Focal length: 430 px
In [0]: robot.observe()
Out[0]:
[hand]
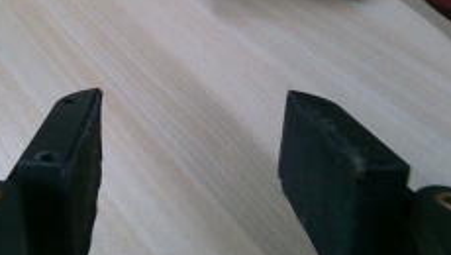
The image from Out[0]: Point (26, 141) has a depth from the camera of one hundred seventy-two millimetres.
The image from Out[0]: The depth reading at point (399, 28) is one hundred seventy-three millimetres.
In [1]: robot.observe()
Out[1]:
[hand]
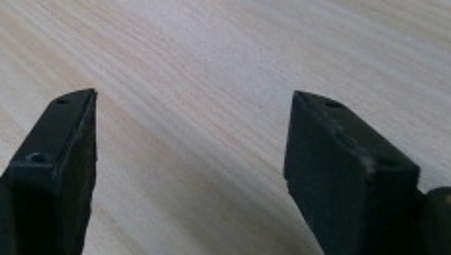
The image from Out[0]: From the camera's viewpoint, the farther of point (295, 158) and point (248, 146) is point (248, 146).
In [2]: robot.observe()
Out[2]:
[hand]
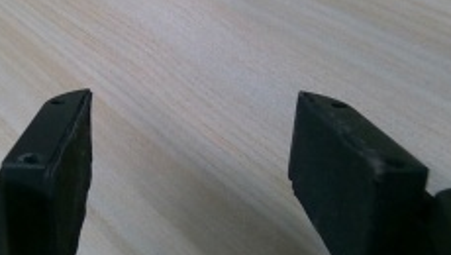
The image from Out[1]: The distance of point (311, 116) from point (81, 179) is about forty-eight millimetres.
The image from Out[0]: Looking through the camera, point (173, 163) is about one hundred sixty-five millimetres away.
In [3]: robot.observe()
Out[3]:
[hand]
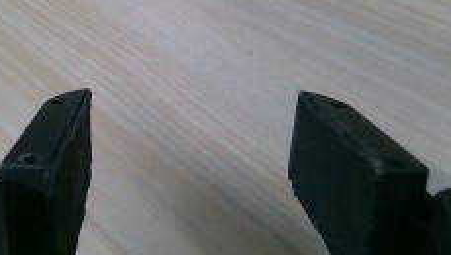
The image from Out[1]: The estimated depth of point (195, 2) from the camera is one hundred fifty-three millimetres.
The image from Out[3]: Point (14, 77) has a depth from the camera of one hundred fifty-one millimetres.
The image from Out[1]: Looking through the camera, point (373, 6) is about one hundred forty-six millimetres away.
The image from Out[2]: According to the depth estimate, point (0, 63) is one hundred fifty-one millimetres from the camera.
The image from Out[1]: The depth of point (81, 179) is eighty-one millimetres.
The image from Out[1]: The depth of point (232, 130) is one hundred thirty-six millimetres.
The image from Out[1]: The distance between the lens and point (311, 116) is ninety-one millimetres.
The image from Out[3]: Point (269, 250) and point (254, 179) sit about twenty millimetres from each other.
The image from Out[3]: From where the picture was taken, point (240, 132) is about one hundred thirty-seven millimetres away.
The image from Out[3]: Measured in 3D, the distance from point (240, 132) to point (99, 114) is forty-eight millimetres.
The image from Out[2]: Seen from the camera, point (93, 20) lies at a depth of one hundred fifty-four millimetres.
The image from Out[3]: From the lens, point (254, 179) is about one hundred thirty-two millimetres away.
